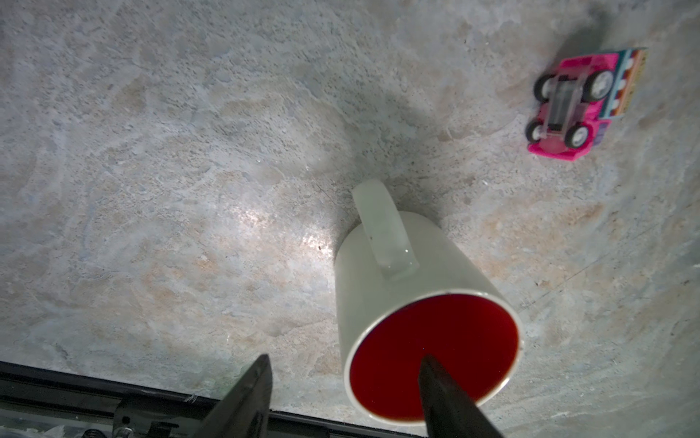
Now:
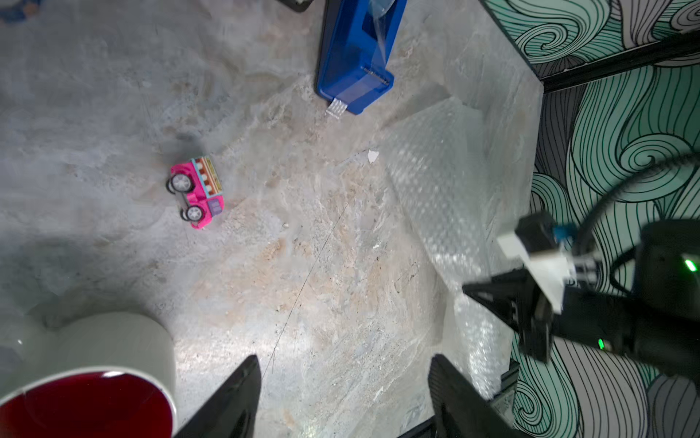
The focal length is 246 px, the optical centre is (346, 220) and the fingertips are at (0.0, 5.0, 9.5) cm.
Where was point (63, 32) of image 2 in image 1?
out of view
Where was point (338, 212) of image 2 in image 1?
[694, 197]
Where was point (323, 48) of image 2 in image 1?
out of view
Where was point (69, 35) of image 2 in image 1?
out of view
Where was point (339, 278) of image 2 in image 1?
[621, 282]
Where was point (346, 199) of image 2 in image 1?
out of view
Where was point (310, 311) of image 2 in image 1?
[565, 302]
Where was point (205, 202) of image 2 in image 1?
[598, 125]
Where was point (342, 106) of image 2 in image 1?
out of view
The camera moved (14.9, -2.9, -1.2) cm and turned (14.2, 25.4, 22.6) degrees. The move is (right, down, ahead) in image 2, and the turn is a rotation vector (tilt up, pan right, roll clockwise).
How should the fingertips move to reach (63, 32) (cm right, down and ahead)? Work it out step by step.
In image 1: out of view, so can't triangulate
Depth ≈ 16.1 cm
Right of the camera ≈ -18.6 cm
Down from the camera ≈ -11.6 cm
From the fingertips = (right, down, depth) − fingertips = (-18.6, -11.6, 16.1) − (0.0, 5.0, 9.5) = (-18.6, -16.6, 6.6) cm
Between the fingers? no
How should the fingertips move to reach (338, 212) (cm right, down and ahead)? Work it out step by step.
In image 1: (694, 197)
Lens distortion: small
Without the rotation = (694, 197) rotated by (-14.2, -25.4, -22.6) degrees = (469, 186)
Disparity in x = 469 − 338 = 131 px
Pixels from centre = 469 − 346 = 123 px
Depth = (focal length × move right − pixels from centre × move ahead) ÷ disparity = (246 × 14.9 − 123 × (-1.2)) ÷ 131 = (3665.4 − (-147.6)) ÷ 131 = 3813 ÷ 131 = 29.1 cm
Right of the camera = (x − centre x) × depth ÷ focal length = (338 − 346) × 29.1 ÷ 246 = -0.9 cm
Down from the camera = (y − centre y) × depth ÷ focal length = (212 − 220) × 29.1 ÷ 246 = -0.9 cm
From the fingertips = (right, down, depth) − fingertips = (-0.9, -0.9, 29.1) − (0.0, 5.0, 9.5) = (-0.9, -5.9, 19.6) cm
Between the fingers? no
